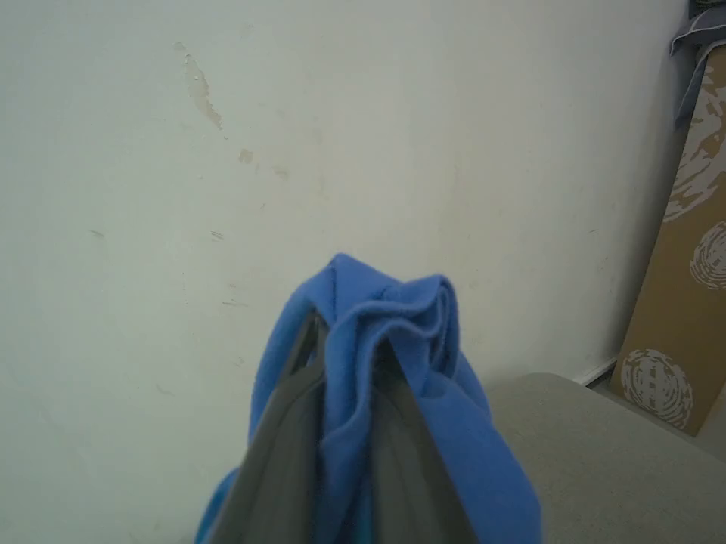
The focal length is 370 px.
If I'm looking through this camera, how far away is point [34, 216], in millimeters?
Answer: It's about 355 mm away.
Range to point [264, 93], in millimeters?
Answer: Roughly 415 mm.
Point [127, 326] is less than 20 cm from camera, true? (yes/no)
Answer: no
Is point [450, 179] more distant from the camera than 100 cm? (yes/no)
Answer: no
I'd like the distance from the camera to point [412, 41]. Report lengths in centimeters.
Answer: Depth: 47.7 cm.
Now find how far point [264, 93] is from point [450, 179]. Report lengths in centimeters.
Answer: Looks like 30.4 cm.
